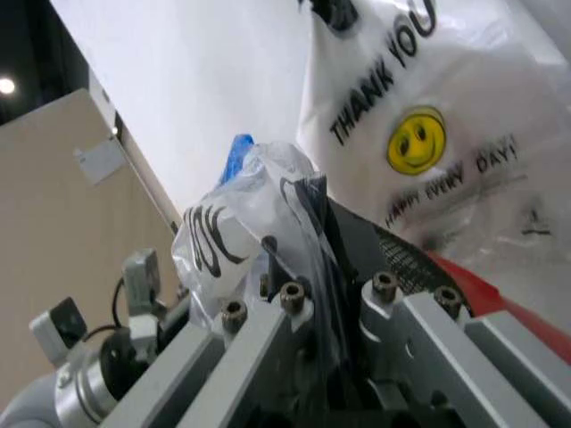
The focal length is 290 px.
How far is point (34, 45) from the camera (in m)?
3.668
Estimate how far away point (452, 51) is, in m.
0.287
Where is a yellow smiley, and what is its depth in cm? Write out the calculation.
Position in the image: (417, 143)
Edges: (403, 173), (435, 109)
Span in the image = sqrt((435 - 403)**2 + (173 - 109)**2) = 72 px
Physical span ~ 9.5 cm
Distance from the camera = focal length * physical span / span in the image = 290 * 9.5 / 72 = 38.3 cm
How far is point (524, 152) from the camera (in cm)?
28.3
